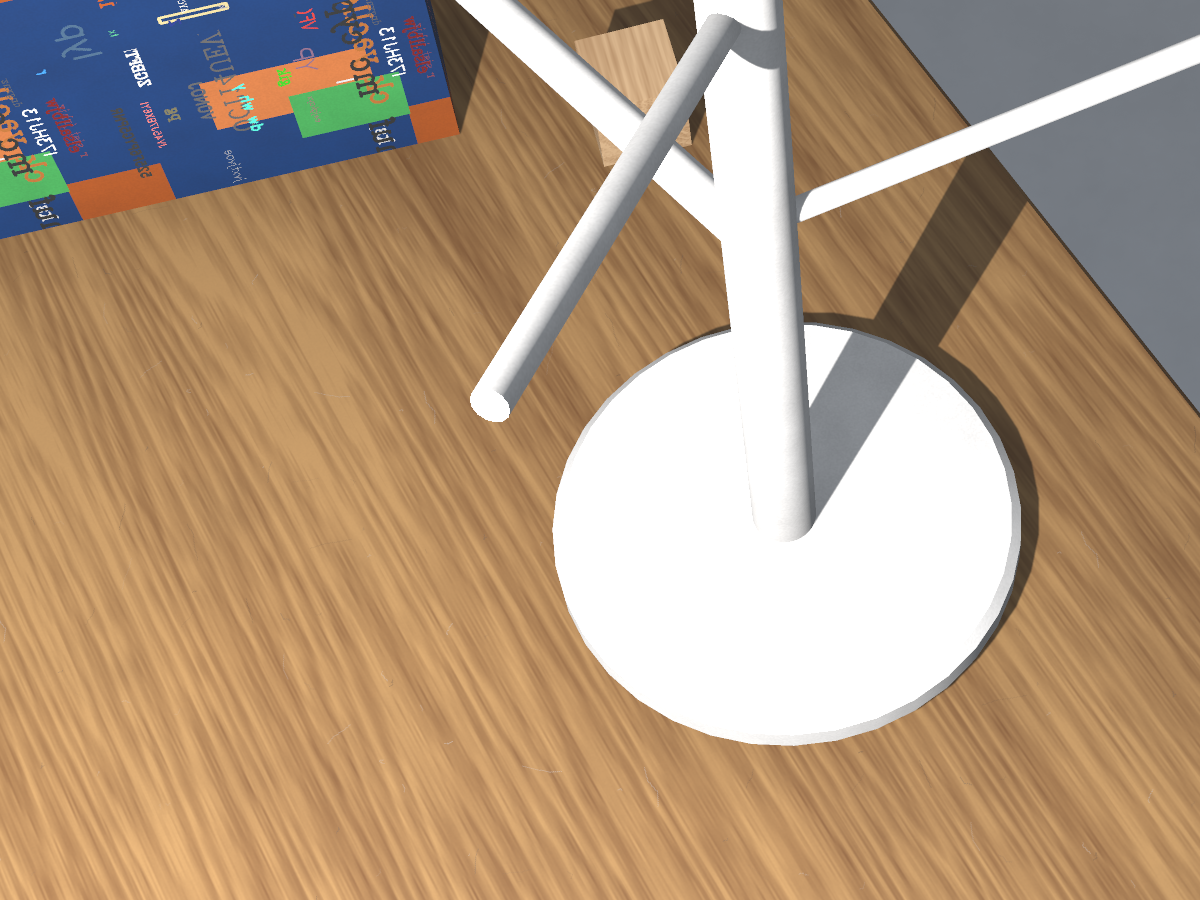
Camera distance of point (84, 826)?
around 0.737 meters
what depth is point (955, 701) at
around 0.726 meters
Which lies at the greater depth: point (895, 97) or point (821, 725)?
point (895, 97)
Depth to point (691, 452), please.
around 0.763 meters
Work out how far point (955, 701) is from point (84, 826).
around 0.269 meters
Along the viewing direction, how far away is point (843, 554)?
around 0.740 meters
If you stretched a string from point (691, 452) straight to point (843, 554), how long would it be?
around 0.061 meters
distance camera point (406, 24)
around 0.799 meters
